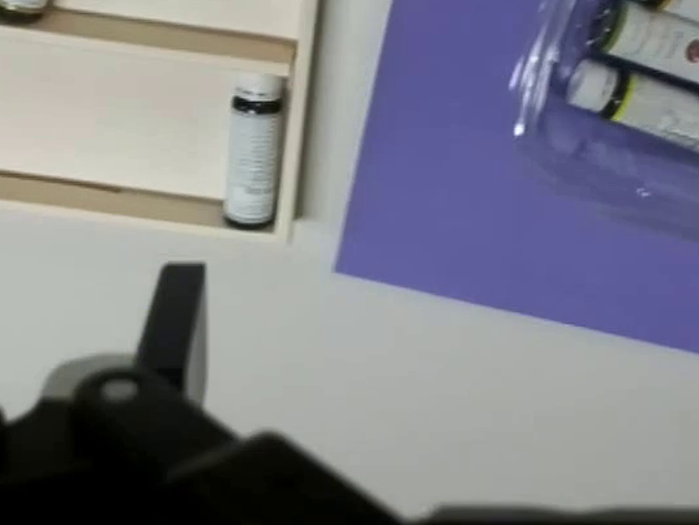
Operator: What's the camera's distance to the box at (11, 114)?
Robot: 462 millimeters
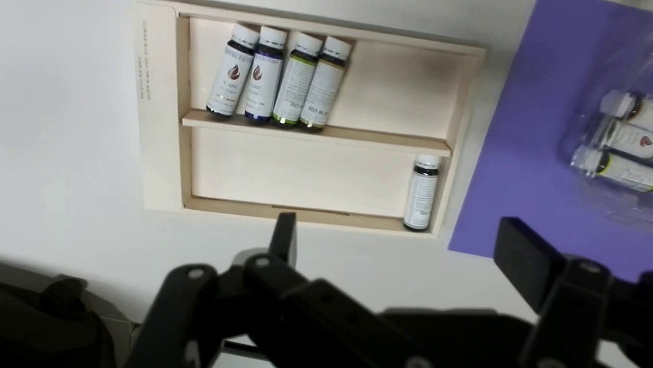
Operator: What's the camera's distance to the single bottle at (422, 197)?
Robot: 362 millimeters
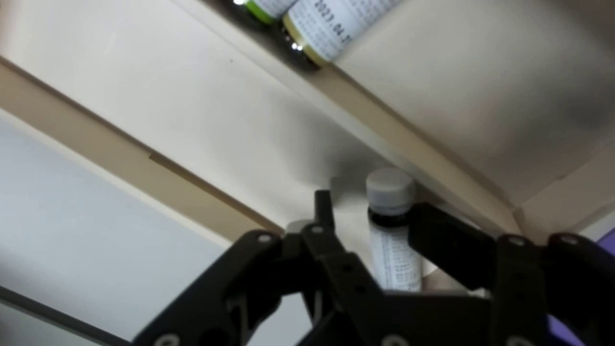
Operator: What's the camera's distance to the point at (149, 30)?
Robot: 150 millimeters
